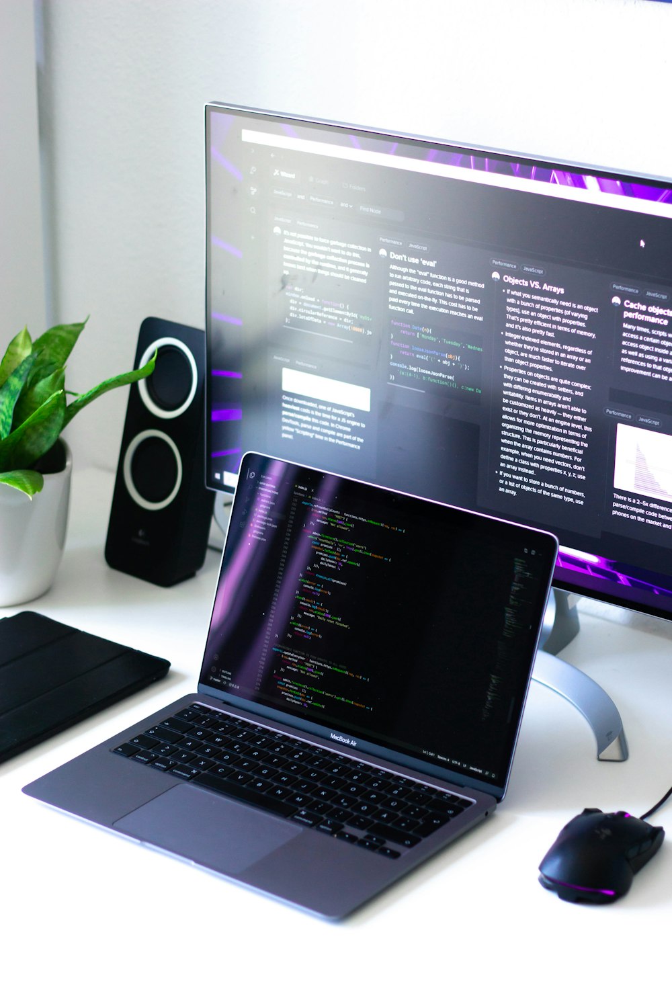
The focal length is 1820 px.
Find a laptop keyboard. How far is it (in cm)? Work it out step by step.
Position in the image: (296, 779)
Opposite edges: (118, 746), (441, 824)
Apparent size = sqrt((441 - 118)^2 + (824 - 746)^2) = 332 px
Actual size ≈ 25.6 cm
Depth = focal length * actual size / apparent size = 1820 * 25.6 / 332 = 140.3 cm
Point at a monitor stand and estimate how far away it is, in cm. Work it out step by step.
Position in the image: (576, 679)
Opposite edges: (550, 596), (617, 761)
Apparent size = sqrt((617 - 550)^2 + (761 - 596)^2) = 178 px
Actual size ≈ 15.2 cm
Depth = focal length * actual size / apparent size = 1820 * 15.2 / 178 = 155.4 cm
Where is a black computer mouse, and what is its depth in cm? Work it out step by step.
Position in the image: (599, 856)
Opposite edges: (542, 884), (661, 826)
Apparent size = sqrt((661 - 542)^2 + (884 - 826)^2) = 132 px
Actual size ≈ 9.5 cm
Depth = focal length * actual size / apparent size = 1820 * 9.5 / 132 = 131.0 cm
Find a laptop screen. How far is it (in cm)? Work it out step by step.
Position in the image: (378, 618)
Opposite edges: (227, 546), (526, 691)
Apparent size = sqrt((526 - 227)^2 + (691 - 546)^2) = 332 px
Actual size ≈ 26.5 cm
Depth = focal length * actual size / apparent size = 1820 * 26.5 / 332 = 145.3 cm
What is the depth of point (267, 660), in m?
1.495
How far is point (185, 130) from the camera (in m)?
1.896
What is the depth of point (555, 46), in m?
1.598
